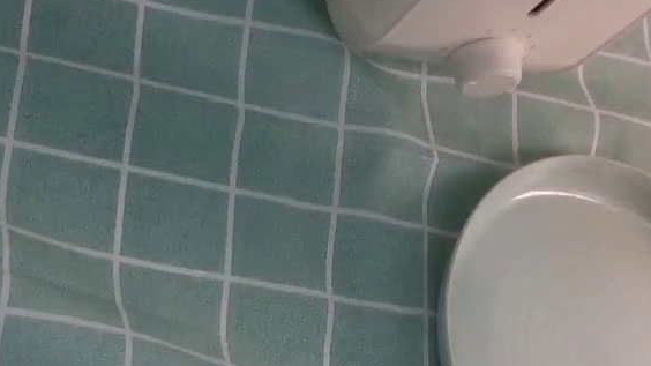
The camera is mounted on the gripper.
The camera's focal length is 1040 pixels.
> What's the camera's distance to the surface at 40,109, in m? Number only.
0.417
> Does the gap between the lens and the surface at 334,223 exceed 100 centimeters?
no
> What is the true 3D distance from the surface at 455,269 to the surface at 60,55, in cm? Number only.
19.3
